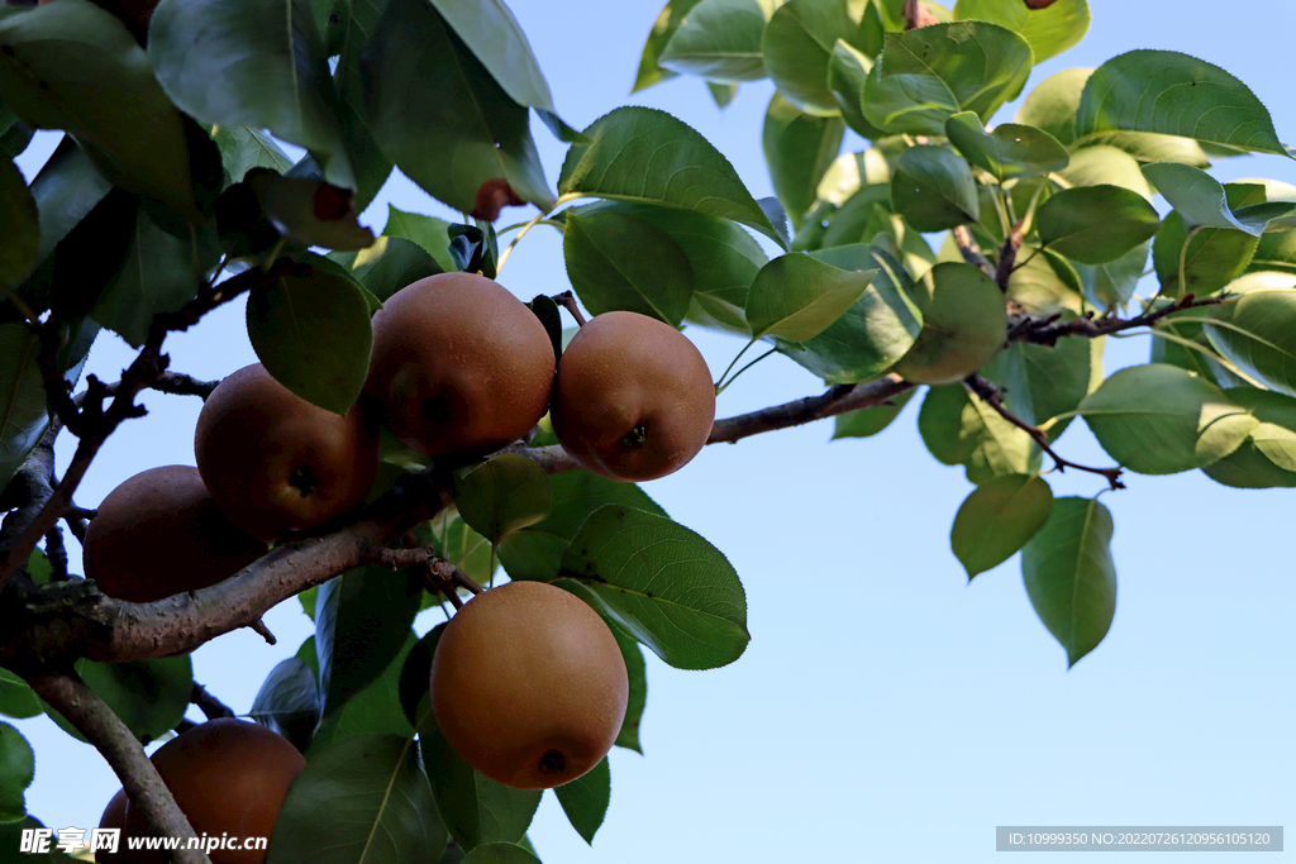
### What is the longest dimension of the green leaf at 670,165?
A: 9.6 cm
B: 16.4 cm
A

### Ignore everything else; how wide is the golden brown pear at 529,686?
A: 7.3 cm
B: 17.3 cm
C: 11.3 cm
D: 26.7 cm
A

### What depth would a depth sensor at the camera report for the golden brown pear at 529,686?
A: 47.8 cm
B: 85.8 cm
A

